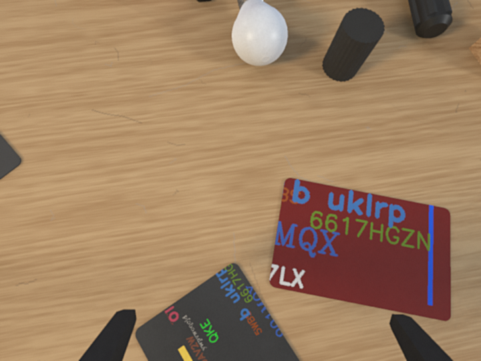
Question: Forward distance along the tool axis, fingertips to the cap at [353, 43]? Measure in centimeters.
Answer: about 8.1 cm

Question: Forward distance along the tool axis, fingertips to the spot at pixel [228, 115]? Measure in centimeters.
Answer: about 8.6 cm

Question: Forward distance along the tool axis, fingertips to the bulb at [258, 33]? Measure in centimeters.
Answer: about 8.4 cm

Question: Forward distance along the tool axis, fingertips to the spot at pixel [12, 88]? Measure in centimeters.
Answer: about 9.0 cm

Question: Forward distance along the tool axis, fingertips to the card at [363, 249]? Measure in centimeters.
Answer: about 4.4 cm

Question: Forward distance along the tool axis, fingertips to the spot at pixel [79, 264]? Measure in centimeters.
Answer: about 3.6 cm

